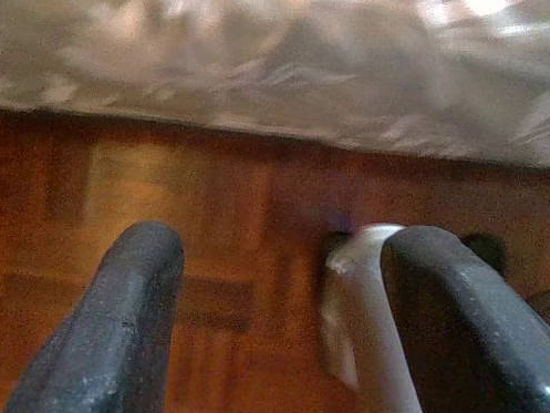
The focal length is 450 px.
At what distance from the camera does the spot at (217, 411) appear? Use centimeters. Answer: 67.2 cm.
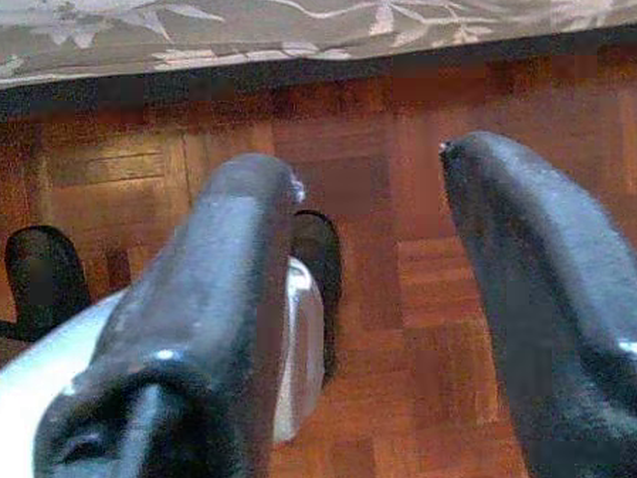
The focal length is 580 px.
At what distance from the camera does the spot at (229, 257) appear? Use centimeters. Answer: 6.5 cm.
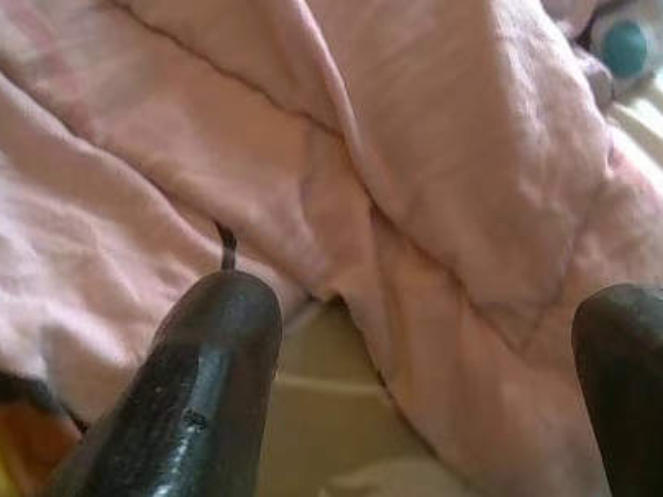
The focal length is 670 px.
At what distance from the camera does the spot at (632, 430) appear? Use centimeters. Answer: 7.9 cm.
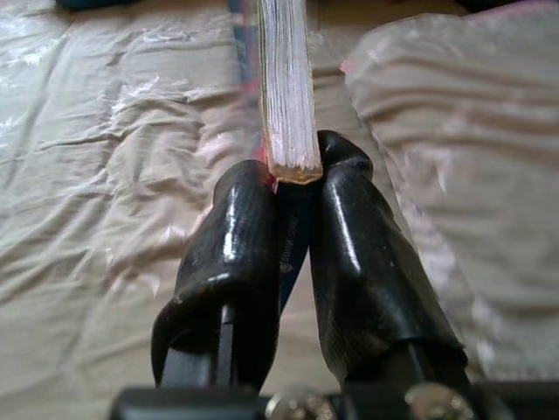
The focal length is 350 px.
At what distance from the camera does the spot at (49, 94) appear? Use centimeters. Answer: 67.6 cm.
